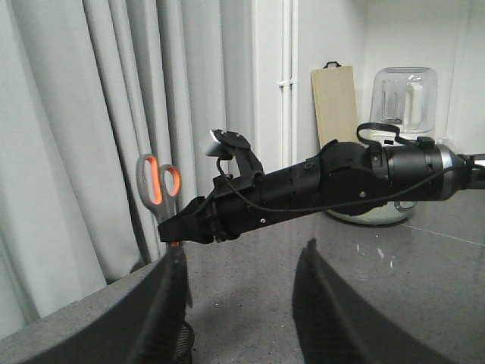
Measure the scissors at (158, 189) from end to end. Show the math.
Real size ≈ 7.2 cm
Edges: (158, 167), (158, 223)
Apparent size = 223 - 167 = 56 px
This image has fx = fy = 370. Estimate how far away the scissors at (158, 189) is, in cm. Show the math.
Distance from the camera = focal length * real size / apparent size = 370 * 7.2 / 56 = 47.6 cm
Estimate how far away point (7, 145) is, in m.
0.569
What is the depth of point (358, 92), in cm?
147.6
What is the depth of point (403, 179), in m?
0.347
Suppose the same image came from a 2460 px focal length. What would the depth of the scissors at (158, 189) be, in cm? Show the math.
Distance from the camera = focal length * real size / apparent size = 2460 * 7.2 / 56 = 316.3 cm
